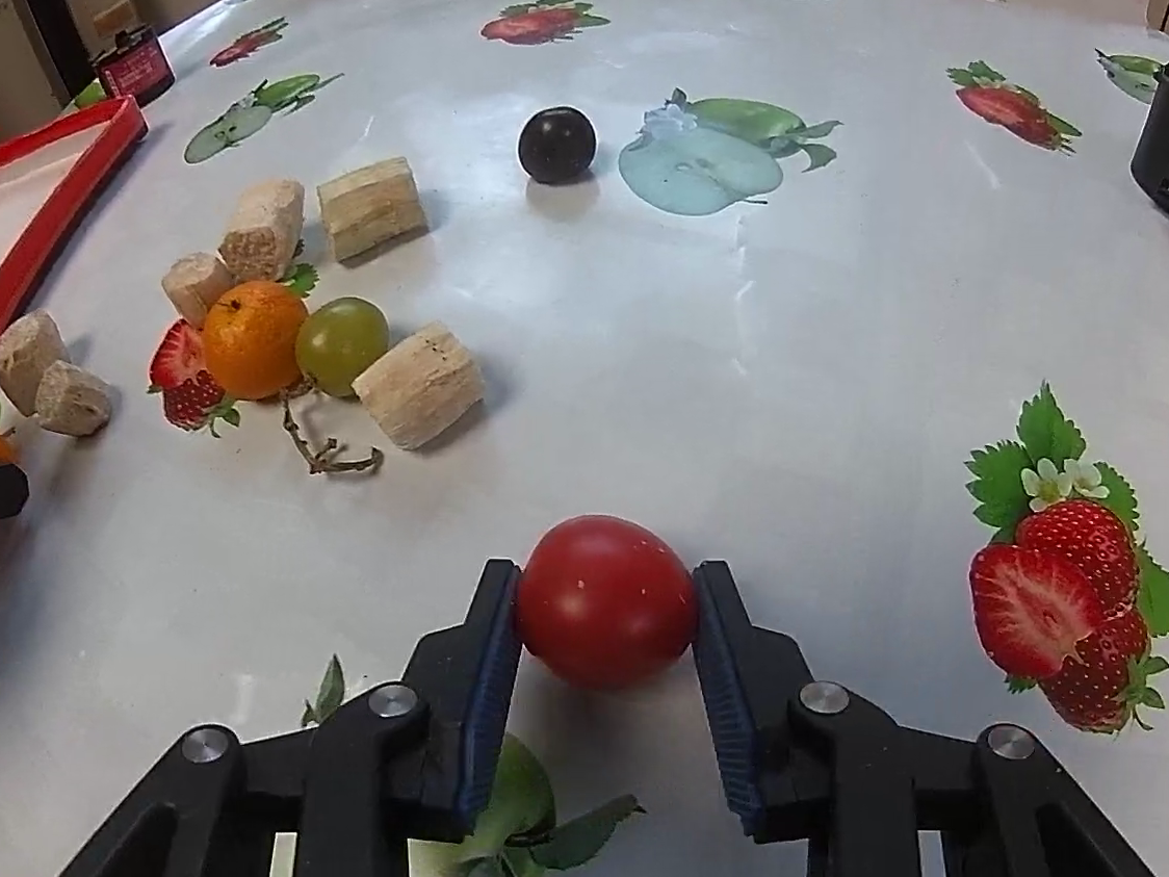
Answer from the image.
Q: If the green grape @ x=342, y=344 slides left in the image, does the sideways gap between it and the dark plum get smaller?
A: no
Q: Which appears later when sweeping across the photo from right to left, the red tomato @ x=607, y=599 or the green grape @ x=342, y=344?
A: the green grape
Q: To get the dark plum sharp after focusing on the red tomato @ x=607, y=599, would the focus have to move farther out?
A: yes
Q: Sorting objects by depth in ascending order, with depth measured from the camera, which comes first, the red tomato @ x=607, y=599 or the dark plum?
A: the red tomato
